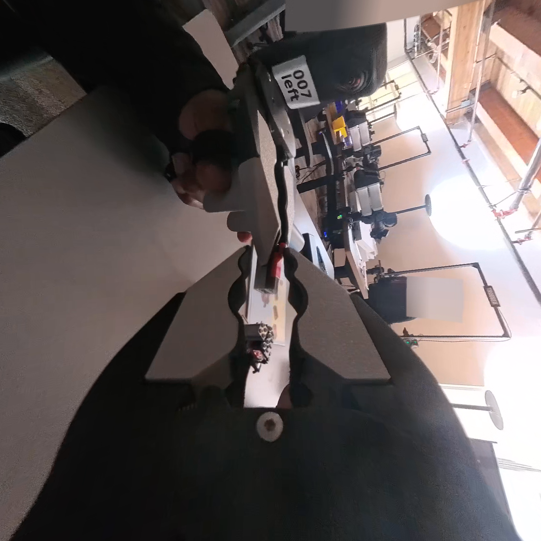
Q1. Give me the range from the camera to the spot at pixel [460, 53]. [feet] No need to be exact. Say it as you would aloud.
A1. Fourteen feet.

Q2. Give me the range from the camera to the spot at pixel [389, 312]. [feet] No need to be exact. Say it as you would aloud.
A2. Six feet.

